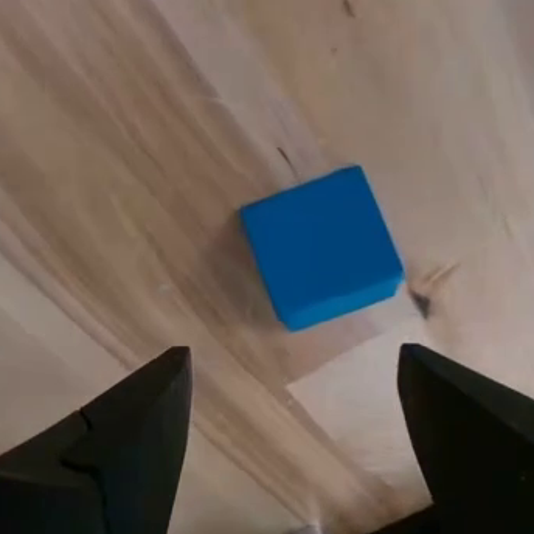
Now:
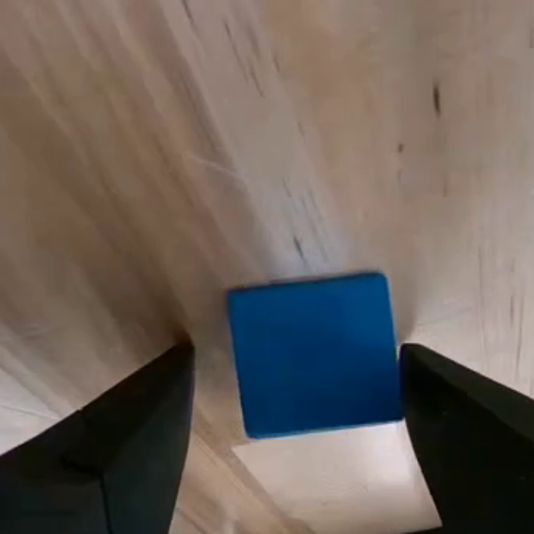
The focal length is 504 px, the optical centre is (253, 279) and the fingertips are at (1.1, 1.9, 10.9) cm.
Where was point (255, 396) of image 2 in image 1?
[284, 296]
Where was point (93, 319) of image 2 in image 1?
[141, 257]
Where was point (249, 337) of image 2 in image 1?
[267, 247]
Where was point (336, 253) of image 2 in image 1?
[313, 155]
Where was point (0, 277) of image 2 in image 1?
[67, 231]
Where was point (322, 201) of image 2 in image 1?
[290, 109]
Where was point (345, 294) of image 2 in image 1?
[332, 190]
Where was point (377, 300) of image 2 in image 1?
[360, 190]
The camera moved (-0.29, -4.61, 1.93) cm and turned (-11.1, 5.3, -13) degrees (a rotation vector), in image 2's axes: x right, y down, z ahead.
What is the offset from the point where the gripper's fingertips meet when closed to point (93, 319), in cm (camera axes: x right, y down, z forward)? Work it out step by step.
In image 1: (141, 257)
Lens distortion: small
Without the rotation = (141, 257) rotated by (11.1, -5.3, 13) degrees = (106, 124)
Shift in y = 124 − 319 = -195 px
Pixels from centre = 124 − 279 = -155 px
Depth = (focal length × move down − pixels from centre × move ahead) / shift = (504 × (-4.61) − (-155) × 1.93) / (-195) = (-2323.44 − (-299.15)) / (-195) = -2024.29 / (-195) = 10.4 cm
Right of the camera = (x − centre x) × depth / focal length = (93 − 253) × 10.4 / 504 = -3.3 cm
Down from the camera = (y − centre y) × depth / focal length = (319 − 279) × 10.4 / 504 = 0.8 cm
From the fingertips = (right, down, depth) − fingertips = (-3.3, 0.8, 10.4) − (1.1, 1.9, 10.9) = (-4.4, -1.1, -0.5) cm
Between the fingers? maybe
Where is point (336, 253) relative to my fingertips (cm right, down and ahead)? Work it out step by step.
In image 1: (313, 155)
Lens distortion: small
Without the rotation = (313, 155) rotated by (11.1, -5.3, 13) degrees = (308, 60)
Shift in y = 60 − 253 = -193 px
Pixels from centre = 60 − 279 = -219 px
Depth = (focal length × move down − pixels from centre × move ahead) / shift = (504 × (-4.61) − (-219) × 1.93) / (-193) = (-2323.44 − (-422.67)) / (-193) = -1900.77 / (-193) = 9.8 cm
Right of the camera = (x − centre x) × depth / focal length = (336 − 253) × 9.8 / 504 = 1.6 cm
Down from the camera = (y − centre y) × depth / focal length = (253 − 279) × 9.8 / 504 = -0.5 cm
From the fingertips = (right, down, depth) − fingertips = (1.6, -0.5, 9.8) − (1.1, 1.9, 10.9) = (0.5, -2.4, -1.1) cm
Between the fingers? no
